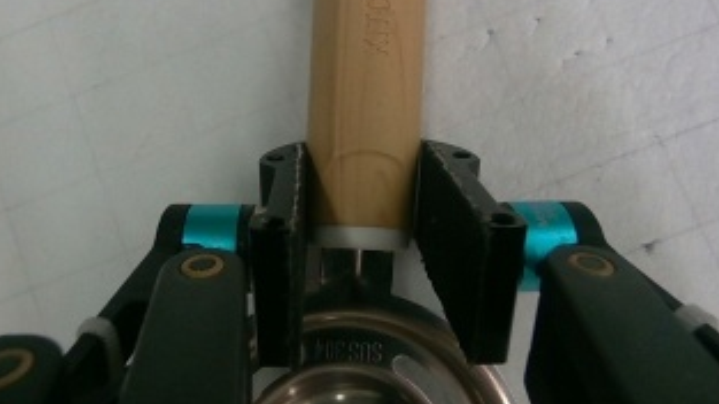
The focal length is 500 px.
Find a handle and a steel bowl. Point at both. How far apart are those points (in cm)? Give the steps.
Handle: at (366, 37), depth ≈ 8.5 cm
Steel bowl: at (373, 395), depth ≈ 8.1 cm
Gap in the image plane ≈ 5.9 cm
Depth gap = 8.5 − 8.1 = 0.4 cm
Straight-line distance = √(gap in the image plane² + depth gap²) = √(5.9² + 0.4²) = 5.9 cm
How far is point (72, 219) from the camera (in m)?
0.113
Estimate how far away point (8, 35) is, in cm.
11.9
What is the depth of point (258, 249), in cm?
6.5
